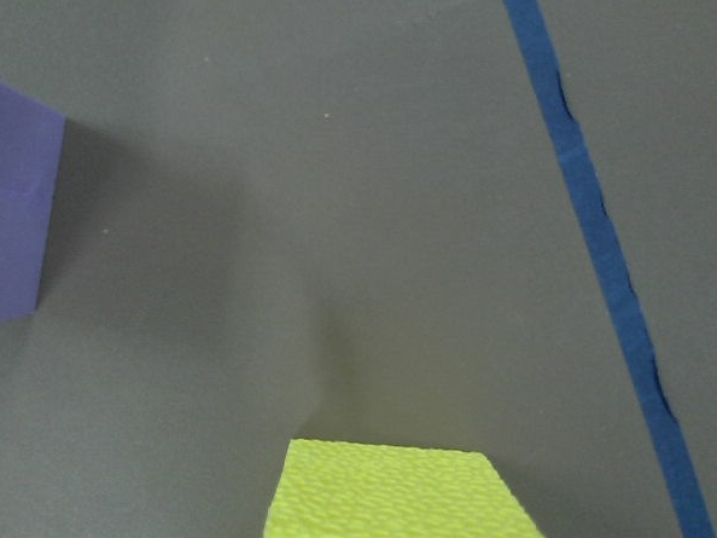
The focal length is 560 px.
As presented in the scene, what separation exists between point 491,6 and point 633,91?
51 mm

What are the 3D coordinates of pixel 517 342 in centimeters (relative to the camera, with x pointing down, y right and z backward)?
(2.3, 4.9, -17.4)

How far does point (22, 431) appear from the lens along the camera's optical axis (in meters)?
0.172

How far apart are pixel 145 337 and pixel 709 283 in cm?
17.5

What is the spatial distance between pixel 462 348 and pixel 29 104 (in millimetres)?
140

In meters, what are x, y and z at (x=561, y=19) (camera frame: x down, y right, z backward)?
(-0.076, 0.062, -0.171)

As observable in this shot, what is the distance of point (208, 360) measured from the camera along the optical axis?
6.77 inches

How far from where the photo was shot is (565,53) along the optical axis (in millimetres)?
171

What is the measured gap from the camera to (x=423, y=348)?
173 mm

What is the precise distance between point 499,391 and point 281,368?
6.8cm

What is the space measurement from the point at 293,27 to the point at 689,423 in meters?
0.173

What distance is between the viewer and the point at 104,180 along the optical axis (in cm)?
17.0

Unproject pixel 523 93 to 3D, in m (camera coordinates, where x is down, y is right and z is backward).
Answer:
(-0.054, 0.050, -0.172)

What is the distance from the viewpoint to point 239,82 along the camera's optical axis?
0.557 ft

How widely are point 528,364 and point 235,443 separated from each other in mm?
94

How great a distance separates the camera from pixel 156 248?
0.560ft

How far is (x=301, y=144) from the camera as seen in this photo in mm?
171

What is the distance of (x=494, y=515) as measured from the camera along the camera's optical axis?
131 millimetres
